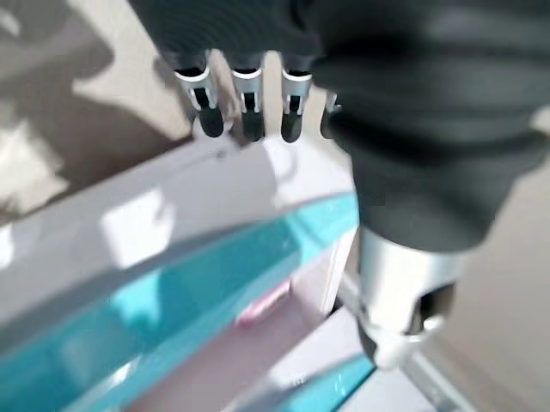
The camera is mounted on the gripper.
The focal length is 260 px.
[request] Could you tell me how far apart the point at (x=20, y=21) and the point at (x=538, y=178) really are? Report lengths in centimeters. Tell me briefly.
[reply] Roughly 83.3 centimetres in a straight line.
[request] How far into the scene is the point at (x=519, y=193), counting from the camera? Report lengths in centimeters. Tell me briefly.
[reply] 36.9 centimetres from the camera.
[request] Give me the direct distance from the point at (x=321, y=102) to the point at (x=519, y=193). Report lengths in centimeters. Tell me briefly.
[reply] approx 41.1 centimetres
